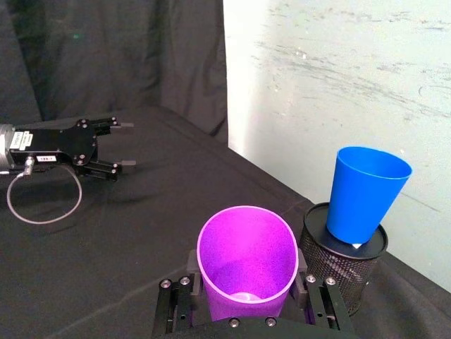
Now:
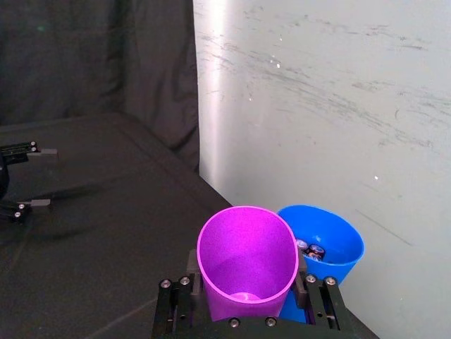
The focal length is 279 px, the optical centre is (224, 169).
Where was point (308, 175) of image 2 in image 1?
[335, 156]
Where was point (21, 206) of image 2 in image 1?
[115, 165]
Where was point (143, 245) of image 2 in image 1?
[203, 207]
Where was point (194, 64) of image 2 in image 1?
[224, 60]
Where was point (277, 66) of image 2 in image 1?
[303, 56]
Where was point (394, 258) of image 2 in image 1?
[422, 226]
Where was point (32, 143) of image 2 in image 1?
[113, 118]
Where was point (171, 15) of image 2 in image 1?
[203, 16]
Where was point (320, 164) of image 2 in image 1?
[347, 144]
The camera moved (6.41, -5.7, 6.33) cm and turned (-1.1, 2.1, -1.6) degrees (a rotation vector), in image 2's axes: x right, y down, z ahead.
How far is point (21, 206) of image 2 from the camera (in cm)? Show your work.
Match in image 1: (115, 165)
Lens distortion: small
Without the rotation = (115, 165) rotated by (1.1, -2.1, 1.6) degrees = (103, 156)
Parallax in x = 103 - 21 = 82 px
Pixels from centre = 103 - 224 = -121 px
Depth = (focal length * move right - pixels from centre * move ahead) / parallax = (279 * 6.41 - (-121) * 6.33) / 82 = (1788.39 - (-765.93)) / 82 = 2554.32 / 82 = 31.2 cm
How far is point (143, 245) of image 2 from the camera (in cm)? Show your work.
Match in image 1: (203, 207)
Lens distortion: small
Without the rotation = (203, 207) rotated by (1.1, -2.1, 1.6) degrees = (192, 201)
Parallax in x = 192 - 143 = 49 px
Pixels from centre = 192 - 224 = -32 px
Depth = (focal length * move right - pixels from centre * move ahead) / parallax = (279 * 6.41 - (-32) * 6.33) / 49 = (1788.39 - (-202.56)) / 49 = 1990.95 / 49 = 40.6 cm
